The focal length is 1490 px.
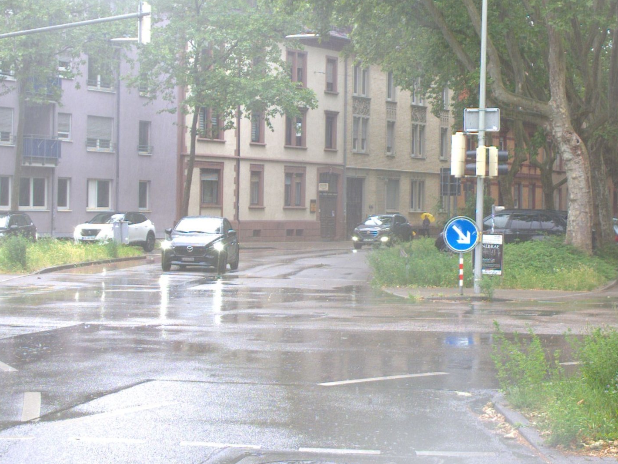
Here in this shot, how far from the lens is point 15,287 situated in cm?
3010

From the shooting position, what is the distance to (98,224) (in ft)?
183

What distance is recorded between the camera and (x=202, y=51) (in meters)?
63.4

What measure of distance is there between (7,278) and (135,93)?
3798cm

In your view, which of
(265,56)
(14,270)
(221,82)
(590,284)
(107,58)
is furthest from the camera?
(265,56)

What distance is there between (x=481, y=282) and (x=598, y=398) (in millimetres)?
21396

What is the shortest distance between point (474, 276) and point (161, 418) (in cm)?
1729

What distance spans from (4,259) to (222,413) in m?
25.7

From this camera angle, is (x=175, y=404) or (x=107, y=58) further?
(x=107, y=58)

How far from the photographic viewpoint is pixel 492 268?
2979cm

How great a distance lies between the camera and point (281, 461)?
8.77 metres

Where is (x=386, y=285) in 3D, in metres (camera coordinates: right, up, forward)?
(1.72, -1.17, 32.92)

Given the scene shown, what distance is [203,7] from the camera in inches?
2603

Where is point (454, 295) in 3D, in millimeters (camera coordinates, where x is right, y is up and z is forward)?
(2683, -1164, 27527)

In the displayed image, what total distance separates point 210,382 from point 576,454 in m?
3.99

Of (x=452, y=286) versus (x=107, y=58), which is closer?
(x=452, y=286)

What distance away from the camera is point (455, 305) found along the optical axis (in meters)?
27.7

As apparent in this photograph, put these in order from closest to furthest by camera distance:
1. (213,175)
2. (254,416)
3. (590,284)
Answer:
1. (254,416)
2. (590,284)
3. (213,175)

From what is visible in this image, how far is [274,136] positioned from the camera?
261 ft

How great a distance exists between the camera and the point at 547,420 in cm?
1052

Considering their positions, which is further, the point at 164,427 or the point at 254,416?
the point at 254,416

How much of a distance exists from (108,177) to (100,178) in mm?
614

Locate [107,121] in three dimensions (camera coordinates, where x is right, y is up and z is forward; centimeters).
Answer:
(-913, 499, 6746)
